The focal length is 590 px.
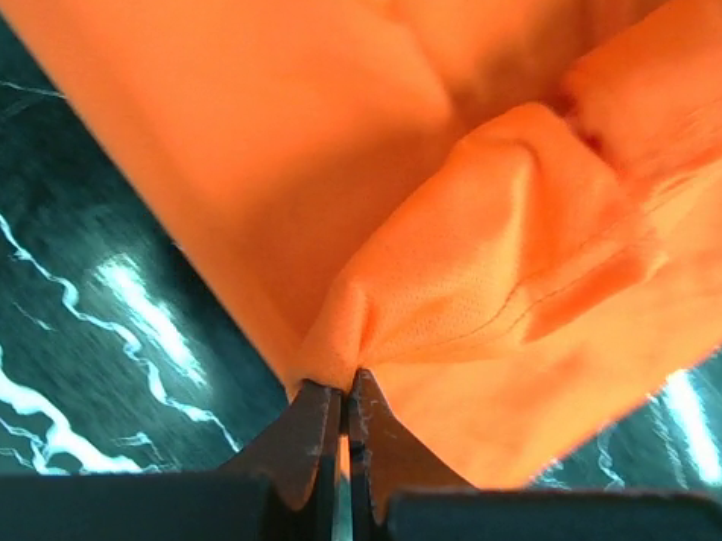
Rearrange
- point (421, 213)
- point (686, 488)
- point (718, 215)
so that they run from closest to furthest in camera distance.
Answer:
point (421, 213)
point (718, 215)
point (686, 488)

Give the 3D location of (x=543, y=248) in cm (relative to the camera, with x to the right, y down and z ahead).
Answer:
(4.5, -0.5, 14.6)

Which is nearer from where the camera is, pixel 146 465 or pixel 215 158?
pixel 215 158

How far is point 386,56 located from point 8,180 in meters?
0.112

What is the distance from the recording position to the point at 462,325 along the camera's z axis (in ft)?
0.462

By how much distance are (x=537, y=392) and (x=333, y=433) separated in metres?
0.120

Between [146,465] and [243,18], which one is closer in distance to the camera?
[243,18]

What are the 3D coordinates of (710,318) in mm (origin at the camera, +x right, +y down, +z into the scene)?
(125, 17, 211)

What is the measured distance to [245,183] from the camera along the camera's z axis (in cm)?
17.0

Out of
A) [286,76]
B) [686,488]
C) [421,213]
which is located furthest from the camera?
[686,488]

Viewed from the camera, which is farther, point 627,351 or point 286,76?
point 627,351

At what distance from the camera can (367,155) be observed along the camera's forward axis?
17.6 centimetres

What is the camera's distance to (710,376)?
260 mm

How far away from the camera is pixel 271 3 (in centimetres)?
15.7

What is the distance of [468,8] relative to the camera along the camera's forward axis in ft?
0.568

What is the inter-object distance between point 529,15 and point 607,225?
74 millimetres

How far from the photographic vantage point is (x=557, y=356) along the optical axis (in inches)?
7.76

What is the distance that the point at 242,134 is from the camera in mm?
166

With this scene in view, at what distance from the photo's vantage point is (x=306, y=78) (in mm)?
166

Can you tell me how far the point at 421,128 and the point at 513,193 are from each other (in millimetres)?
47

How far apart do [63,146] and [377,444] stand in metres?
0.132

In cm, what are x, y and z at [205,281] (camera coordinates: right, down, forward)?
(-5.0, 0.4, 19.0)

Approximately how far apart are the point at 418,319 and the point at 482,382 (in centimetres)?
6.7
